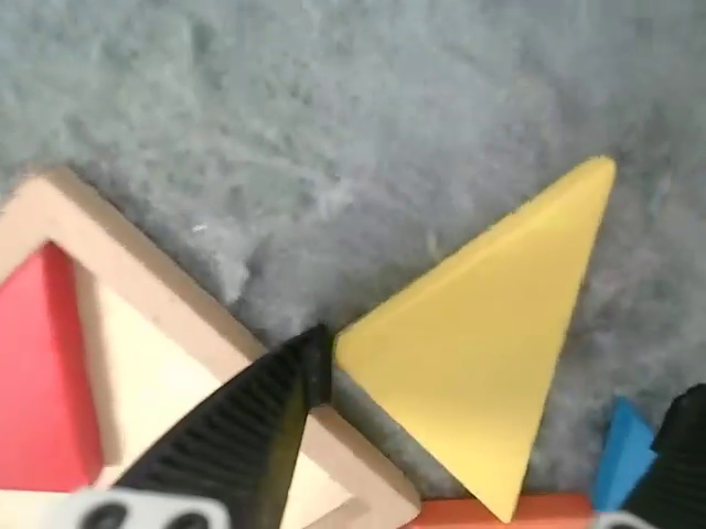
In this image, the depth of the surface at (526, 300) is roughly 4.1 inches.
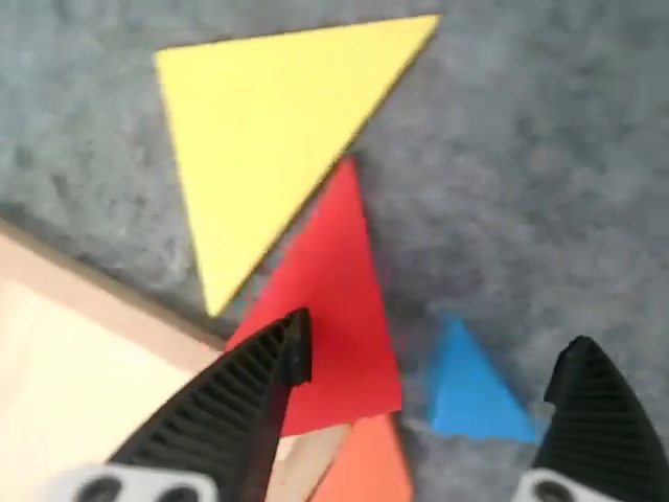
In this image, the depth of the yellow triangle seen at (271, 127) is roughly 4.8 inches.
